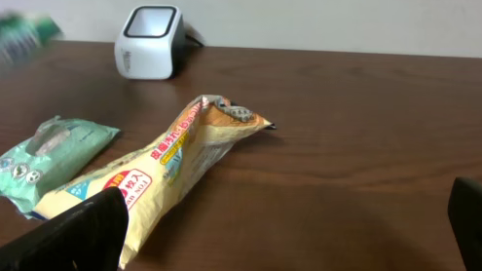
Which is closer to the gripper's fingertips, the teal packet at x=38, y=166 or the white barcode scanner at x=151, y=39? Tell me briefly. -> Looks like the teal packet.
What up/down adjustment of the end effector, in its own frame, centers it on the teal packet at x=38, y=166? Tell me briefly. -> The gripper should go 10.4 cm down.
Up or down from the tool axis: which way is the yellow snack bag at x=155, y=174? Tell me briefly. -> Move the gripper down.
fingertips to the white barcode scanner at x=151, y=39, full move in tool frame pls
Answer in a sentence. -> Shift 19.9 cm to the left, 4.7 cm down and 39.5 cm forward.
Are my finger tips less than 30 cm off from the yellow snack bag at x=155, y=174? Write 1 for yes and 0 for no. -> 1
